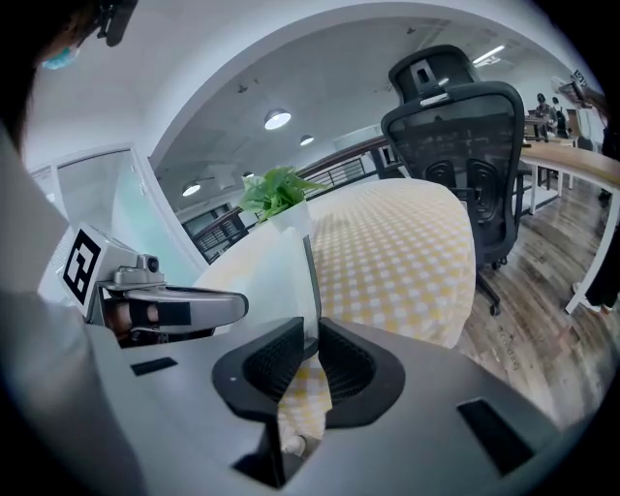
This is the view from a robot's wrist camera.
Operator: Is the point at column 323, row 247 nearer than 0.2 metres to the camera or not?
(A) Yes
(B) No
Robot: (B)
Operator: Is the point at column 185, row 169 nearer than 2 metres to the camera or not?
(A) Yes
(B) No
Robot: (B)
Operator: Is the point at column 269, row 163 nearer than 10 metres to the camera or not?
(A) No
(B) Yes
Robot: (B)
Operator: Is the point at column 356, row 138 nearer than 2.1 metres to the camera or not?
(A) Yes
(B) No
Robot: (B)
